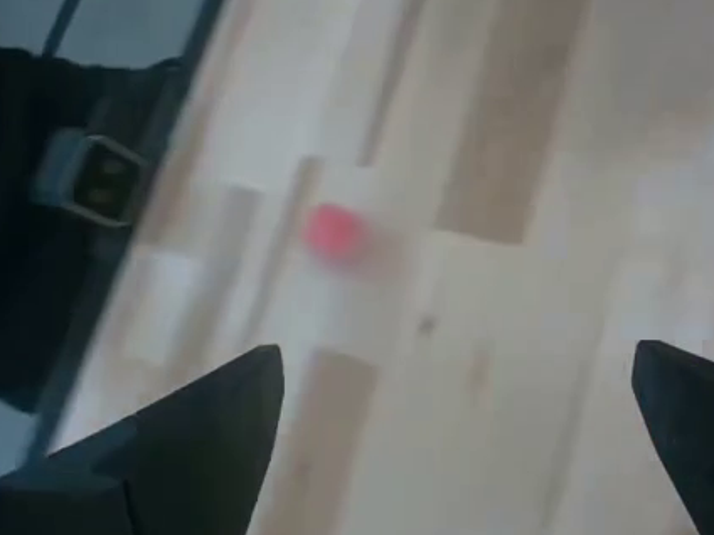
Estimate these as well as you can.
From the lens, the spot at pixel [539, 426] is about 23.3 centimetres away.
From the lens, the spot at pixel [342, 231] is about 27.0 centimetres away.
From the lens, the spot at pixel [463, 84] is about 28.9 centimetres away.
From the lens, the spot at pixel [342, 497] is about 25.8 centimetres away.
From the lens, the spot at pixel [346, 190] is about 30.0 centimetres away.
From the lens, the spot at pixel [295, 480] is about 27.0 centimetres away.
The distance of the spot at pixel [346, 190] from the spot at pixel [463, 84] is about 8.5 centimetres.
